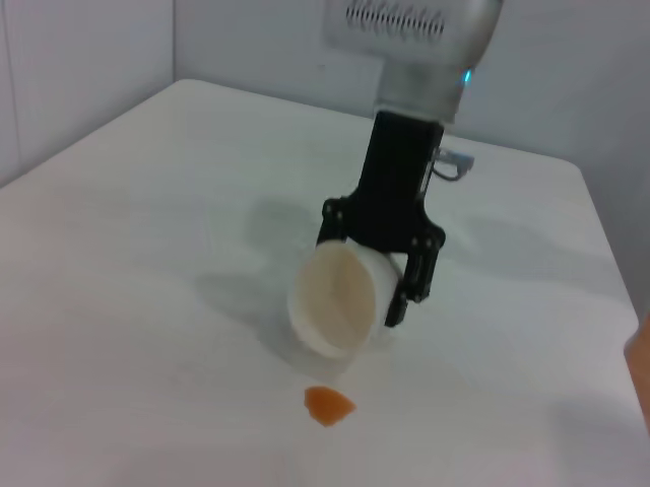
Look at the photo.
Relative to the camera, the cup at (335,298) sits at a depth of 43.5cm.
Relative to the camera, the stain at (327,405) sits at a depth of 40.7cm.
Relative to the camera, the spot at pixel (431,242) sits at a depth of 41.4cm.
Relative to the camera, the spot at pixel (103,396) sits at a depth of 38.3cm.
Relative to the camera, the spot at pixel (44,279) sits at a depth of 47.1cm.
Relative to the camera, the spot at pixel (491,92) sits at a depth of 86.6cm.
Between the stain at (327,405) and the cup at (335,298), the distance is 7.4cm.
